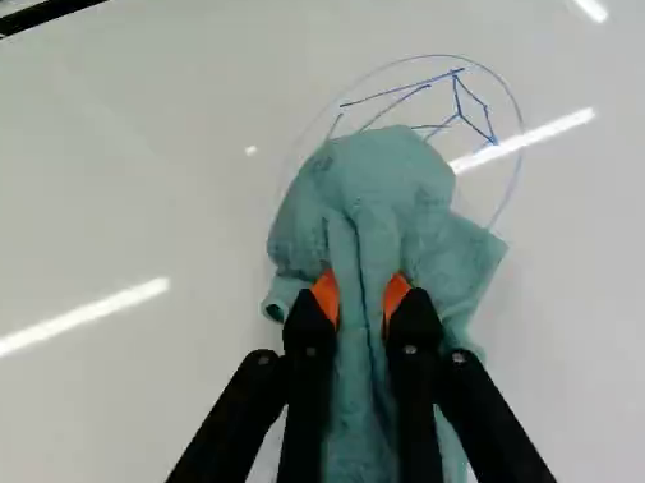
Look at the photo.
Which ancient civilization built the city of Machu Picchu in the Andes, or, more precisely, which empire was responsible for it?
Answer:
Machu Picchu was built by the Inca Empire.
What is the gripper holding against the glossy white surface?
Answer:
The gripper is holding a teal cloth against the surface.
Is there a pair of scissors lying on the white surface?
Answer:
No, there are no scissors visible on the white surface.
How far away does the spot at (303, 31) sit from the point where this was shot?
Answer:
30 cm.
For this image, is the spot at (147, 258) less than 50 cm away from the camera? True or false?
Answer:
True.
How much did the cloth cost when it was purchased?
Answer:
The photo cannot show its price.
